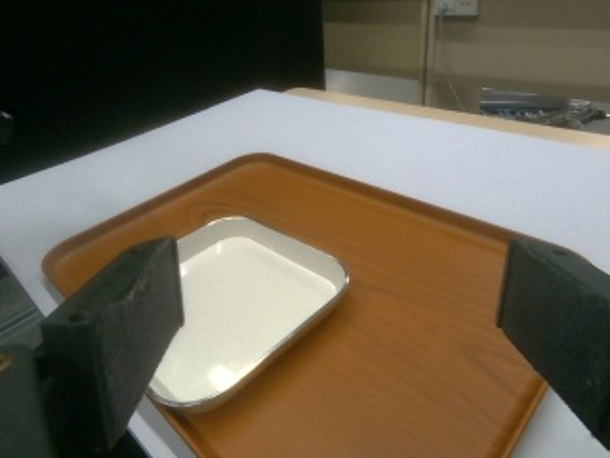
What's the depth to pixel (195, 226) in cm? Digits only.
39.5
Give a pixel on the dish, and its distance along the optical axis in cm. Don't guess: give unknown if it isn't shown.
(233, 296), 30.7 cm
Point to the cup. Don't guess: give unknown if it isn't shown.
unknown
